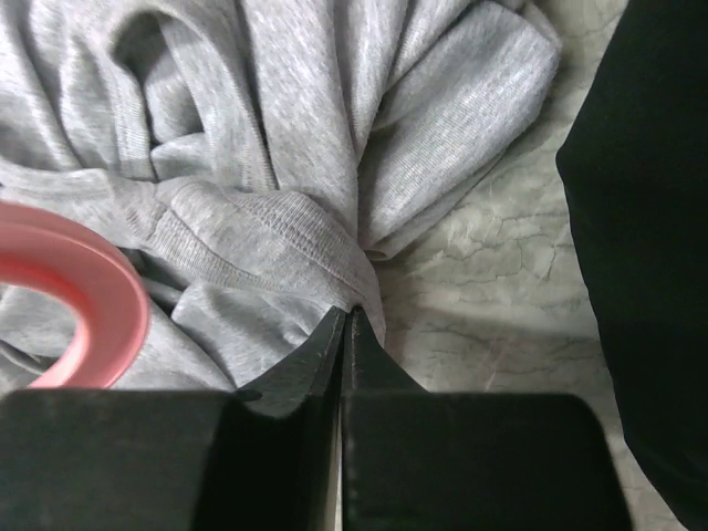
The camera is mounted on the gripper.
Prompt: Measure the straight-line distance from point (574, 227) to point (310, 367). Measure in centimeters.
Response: 10.8 cm.

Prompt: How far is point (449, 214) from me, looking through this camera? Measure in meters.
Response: 0.163 m.

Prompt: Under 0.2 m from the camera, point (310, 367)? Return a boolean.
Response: True

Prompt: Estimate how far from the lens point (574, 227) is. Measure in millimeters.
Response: 149 mm.

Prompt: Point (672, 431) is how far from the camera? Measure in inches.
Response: 5.7 in.

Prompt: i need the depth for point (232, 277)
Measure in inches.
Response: 5.7 in.

